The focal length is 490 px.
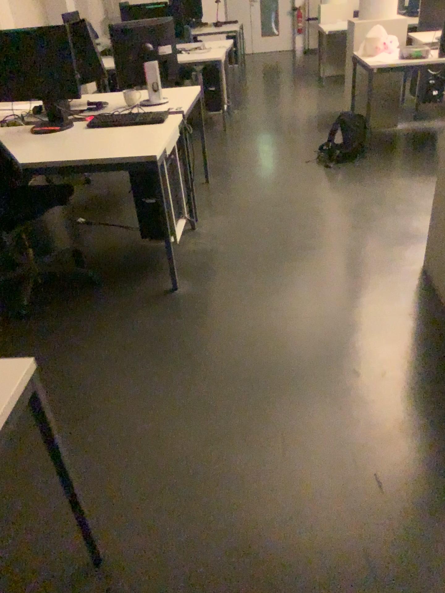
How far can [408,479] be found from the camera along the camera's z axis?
5.04ft

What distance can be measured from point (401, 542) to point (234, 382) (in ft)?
2.73

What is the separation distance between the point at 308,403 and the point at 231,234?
1.55 meters

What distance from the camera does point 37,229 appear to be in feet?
11.0

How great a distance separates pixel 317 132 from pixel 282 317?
3.25 metres

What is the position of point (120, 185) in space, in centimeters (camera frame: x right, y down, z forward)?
(-85, -88, 411)

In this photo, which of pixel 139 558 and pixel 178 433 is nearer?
pixel 139 558

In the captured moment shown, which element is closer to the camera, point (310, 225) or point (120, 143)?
point (120, 143)

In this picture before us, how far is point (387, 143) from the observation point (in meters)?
4.48

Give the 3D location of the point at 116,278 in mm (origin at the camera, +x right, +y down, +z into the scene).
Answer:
(-610, -70, 2816)

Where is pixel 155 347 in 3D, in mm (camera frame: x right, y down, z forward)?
(-301, 261, 2221)

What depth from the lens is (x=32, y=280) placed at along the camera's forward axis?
2.78 meters

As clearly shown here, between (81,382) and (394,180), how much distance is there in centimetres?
278

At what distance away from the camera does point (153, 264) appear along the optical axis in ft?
9.63

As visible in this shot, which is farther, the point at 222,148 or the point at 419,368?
the point at 222,148

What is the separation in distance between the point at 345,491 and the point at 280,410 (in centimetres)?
40

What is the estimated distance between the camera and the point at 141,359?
7.07 ft

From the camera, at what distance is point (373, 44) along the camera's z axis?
13.5 ft

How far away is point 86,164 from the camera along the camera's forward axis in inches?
91.4

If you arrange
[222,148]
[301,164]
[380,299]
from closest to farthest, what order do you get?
1. [380,299]
2. [301,164]
3. [222,148]

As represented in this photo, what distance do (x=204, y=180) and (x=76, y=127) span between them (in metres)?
1.34

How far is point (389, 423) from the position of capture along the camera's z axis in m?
1.73

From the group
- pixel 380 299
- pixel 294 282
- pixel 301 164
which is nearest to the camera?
pixel 380 299
